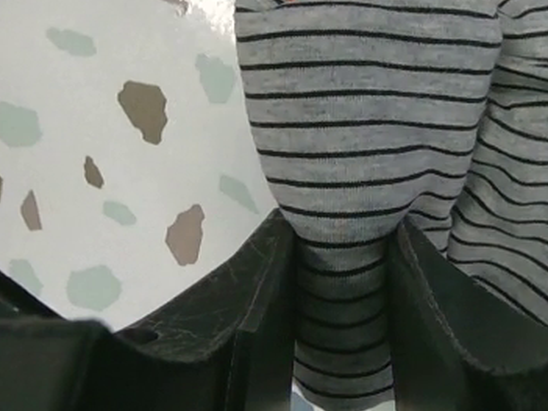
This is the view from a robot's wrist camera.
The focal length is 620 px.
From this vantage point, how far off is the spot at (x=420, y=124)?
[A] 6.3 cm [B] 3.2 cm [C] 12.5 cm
[C]
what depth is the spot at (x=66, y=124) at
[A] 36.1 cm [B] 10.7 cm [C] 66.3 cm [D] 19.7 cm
[D]
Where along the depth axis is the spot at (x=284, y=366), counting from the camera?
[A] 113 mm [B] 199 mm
[A]
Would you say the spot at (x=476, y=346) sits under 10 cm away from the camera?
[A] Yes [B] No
[A]
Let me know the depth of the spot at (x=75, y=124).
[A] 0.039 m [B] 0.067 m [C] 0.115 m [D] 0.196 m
[D]
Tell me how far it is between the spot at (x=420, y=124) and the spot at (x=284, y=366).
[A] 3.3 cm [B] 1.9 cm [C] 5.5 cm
[C]
